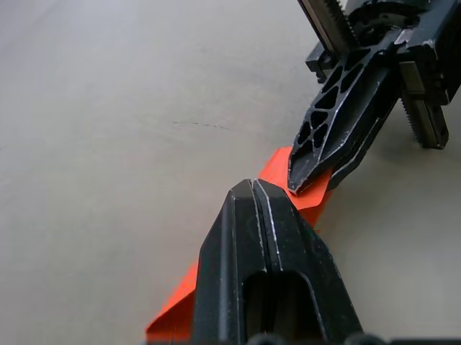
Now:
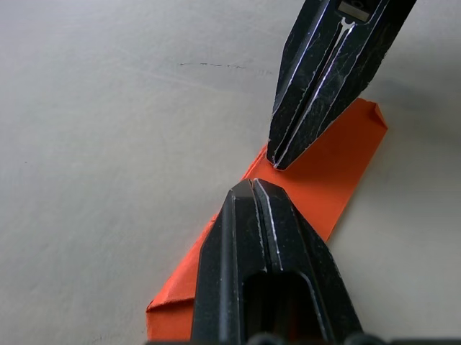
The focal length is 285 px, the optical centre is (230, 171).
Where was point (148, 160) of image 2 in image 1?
[146, 203]
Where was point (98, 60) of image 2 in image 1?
[108, 114]
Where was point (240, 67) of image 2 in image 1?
[224, 128]
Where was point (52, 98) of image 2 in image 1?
[68, 146]
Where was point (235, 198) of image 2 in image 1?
on the gripper
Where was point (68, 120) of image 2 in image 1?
[81, 165]
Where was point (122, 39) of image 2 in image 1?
[128, 97]
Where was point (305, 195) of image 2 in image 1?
hidden
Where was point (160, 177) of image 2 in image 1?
[155, 218]
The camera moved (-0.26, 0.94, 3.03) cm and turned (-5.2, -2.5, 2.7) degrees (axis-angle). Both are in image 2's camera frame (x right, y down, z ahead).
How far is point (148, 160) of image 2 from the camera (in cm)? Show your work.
In image 1: (146, 203)
Lens distortion: small
Corrected for the turn = (146, 203) rotated by (5.2, 2.5, -2.7) degrees = (161, 180)
Disparity in y = 180 - 160 = 20 px
Pixels from centre = 180 - 171 = 9 px
Depth = (focal length · move down - pixels from centre · move ahead) / disparity = (285 · 0.94 - 9 · 3.03) / 20 = (267.9 - 27.27) / 20 = 240.63 / 20 = 12.0 cm
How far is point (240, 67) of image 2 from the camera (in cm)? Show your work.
In image 1: (224, 128)
Lens distortion: small
Corrected for the turn = (224, 128) rotated by (5.2, 2.5, -2.7) degrees = (234, 101)
Disparity in y = 101 - 67 = 34 px
Pixels from centre = 101 - 171 = -70 px
Depth = (focal length · move down - pixels from centre · move ahead) / disparity = (285 · 0.94 - (-70) · 3.03) / 34 = (267.9 - (-212.1)) / 34 = 480 / 34 = 14.1 cm
